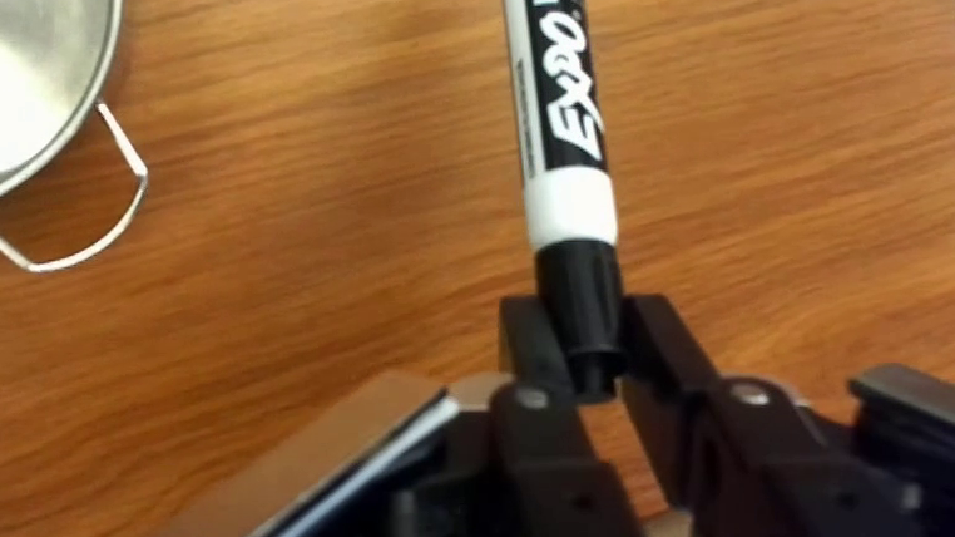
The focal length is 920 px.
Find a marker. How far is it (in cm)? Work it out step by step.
Pixel: (569, 200)
Endpoints: (517, 133), (603, 123)
Apparent size = √((603 - 517)² + (133 - 123)²) = 87 px
Real size ≈ 1.7 cm
Distance from the camera = focal length × real size / apparent size = 920 × 1.7 / 87 = 18.0 cm
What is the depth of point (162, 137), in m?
0.259
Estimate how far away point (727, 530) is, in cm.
10.7
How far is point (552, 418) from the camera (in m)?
0.125
